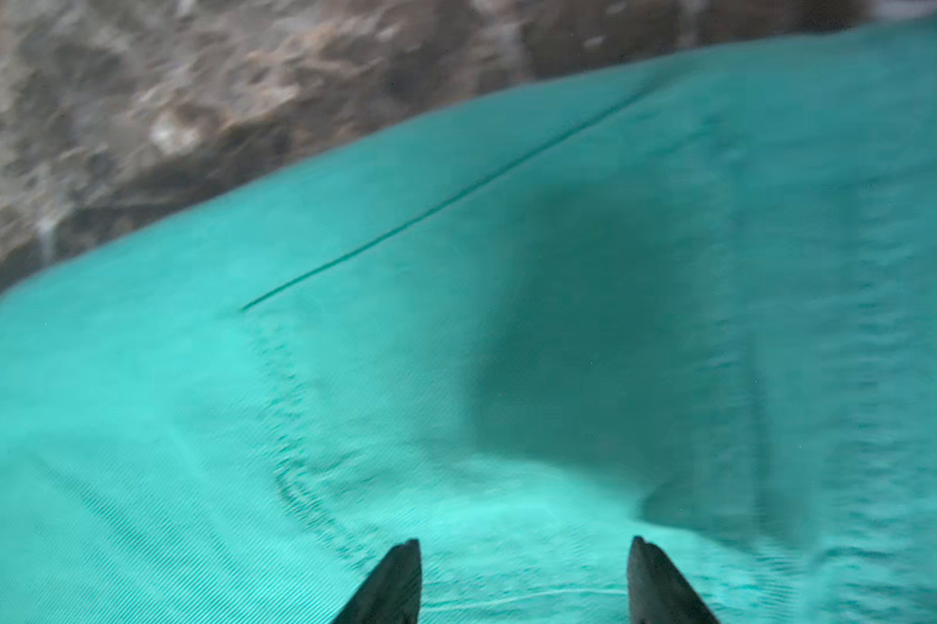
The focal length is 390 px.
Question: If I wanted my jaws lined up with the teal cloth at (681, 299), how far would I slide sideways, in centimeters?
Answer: Something like 4.5cm right.

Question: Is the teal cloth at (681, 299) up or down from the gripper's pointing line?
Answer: Shift up.

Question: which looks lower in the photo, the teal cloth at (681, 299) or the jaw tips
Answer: The jaw tips are lower in the photo.

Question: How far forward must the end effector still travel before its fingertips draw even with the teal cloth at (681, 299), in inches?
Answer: It's 1.6in.

